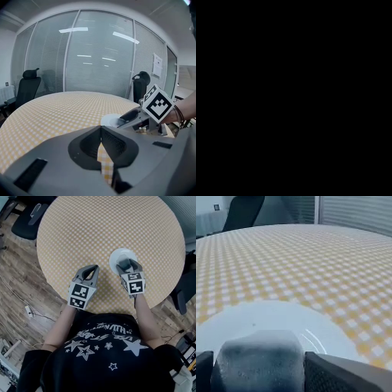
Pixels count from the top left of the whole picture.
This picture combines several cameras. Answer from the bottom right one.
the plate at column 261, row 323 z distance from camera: 14 cm
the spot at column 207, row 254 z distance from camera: 32 cm
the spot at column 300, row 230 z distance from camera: 54 cm
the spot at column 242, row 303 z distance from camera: 16 cm
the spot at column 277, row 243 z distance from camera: 39 cm
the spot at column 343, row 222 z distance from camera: 75 cm
